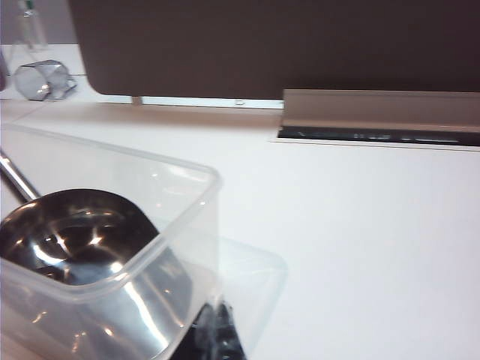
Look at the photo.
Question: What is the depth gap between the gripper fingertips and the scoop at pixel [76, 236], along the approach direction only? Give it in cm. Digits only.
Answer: 16.9

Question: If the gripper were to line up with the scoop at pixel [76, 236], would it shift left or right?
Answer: left

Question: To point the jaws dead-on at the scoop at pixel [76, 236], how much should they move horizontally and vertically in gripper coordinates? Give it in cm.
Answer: 13.6 to the left, 8.2 down

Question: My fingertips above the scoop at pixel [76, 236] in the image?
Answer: no

